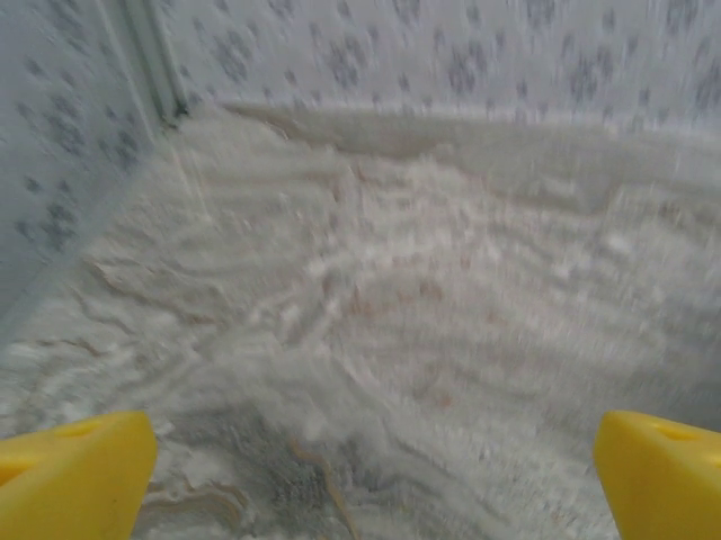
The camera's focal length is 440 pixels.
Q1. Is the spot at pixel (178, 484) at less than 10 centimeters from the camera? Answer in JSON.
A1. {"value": false}

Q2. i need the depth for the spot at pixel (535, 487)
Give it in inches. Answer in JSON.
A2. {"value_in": 7.7}

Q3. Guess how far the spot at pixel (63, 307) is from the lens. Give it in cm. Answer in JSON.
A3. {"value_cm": 26.7}

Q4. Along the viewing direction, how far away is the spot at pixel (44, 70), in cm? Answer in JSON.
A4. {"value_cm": 33.6}

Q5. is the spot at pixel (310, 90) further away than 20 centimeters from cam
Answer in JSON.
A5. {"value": true}

